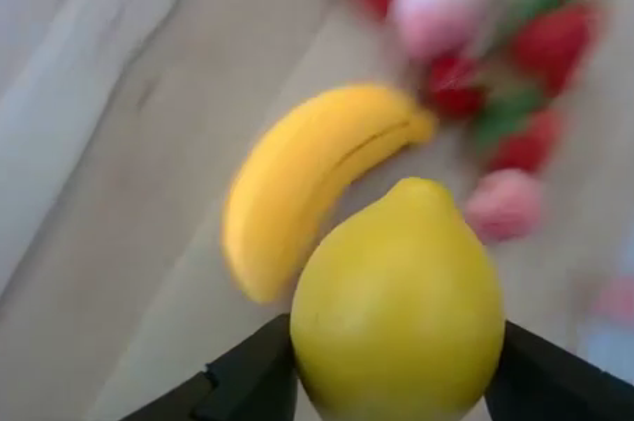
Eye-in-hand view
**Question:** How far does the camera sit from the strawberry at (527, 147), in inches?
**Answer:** That's 6.6 in.

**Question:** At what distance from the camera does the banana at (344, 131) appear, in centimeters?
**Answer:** I'd say 15.8 cm.

